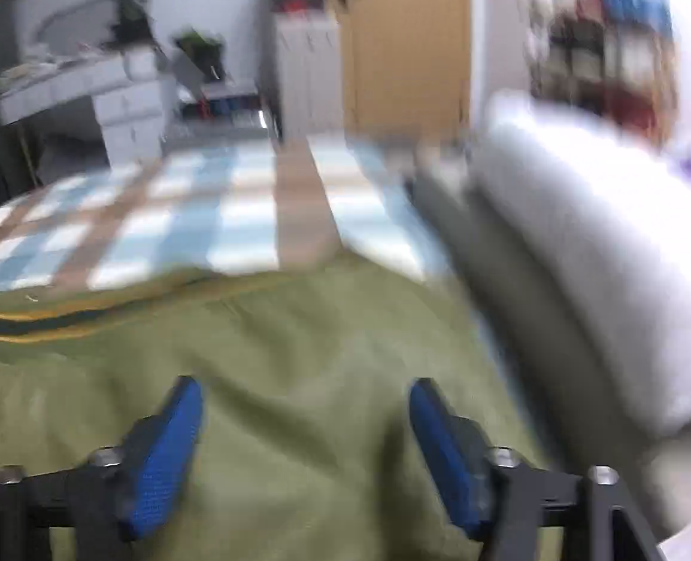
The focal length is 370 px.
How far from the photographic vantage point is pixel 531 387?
0.702 ft

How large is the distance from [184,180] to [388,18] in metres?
1.82

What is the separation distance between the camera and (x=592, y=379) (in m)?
0.16

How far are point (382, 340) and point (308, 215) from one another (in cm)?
25.2

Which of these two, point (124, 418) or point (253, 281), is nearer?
point (124, 418)

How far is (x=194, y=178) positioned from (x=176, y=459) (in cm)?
48.0

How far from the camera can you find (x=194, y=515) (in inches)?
3.95

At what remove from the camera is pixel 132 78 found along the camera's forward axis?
1.21m

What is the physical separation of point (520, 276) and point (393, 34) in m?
2.04

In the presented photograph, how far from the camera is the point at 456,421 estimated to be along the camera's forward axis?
0.09 metres

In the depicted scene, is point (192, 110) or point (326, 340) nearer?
point (326, 340)

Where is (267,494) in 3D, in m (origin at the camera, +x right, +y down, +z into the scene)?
(-0.025, 0.074, 0.111)

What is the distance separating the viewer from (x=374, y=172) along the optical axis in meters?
0.50

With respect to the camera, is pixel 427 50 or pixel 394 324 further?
pixel 427 50

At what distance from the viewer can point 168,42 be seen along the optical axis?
1437 mm

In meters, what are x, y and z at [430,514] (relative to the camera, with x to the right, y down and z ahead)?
(0.033, 0.084, 0.112)

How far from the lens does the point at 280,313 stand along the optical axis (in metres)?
0.17
